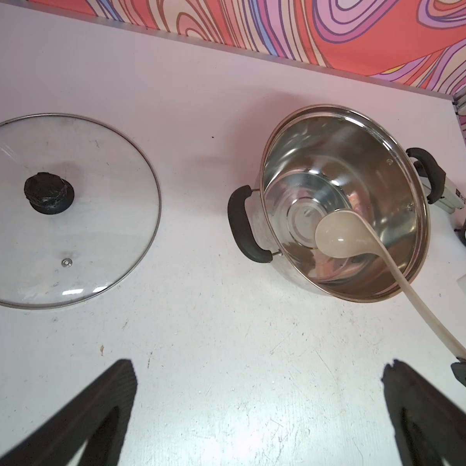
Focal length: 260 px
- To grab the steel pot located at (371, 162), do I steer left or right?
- Right.
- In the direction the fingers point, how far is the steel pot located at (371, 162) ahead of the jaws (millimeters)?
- 354 millimeters.
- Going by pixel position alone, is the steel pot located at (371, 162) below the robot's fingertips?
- No.
